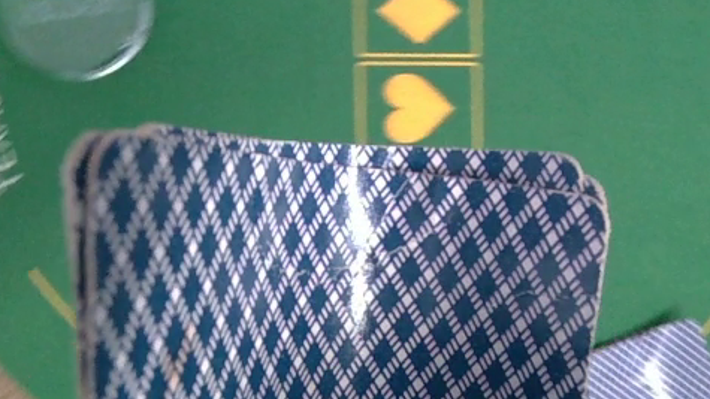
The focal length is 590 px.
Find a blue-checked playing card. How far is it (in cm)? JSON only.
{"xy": [337, 341], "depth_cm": 6.3}
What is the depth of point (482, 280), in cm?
6.0
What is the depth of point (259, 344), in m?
0.061
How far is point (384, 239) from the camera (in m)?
0.062
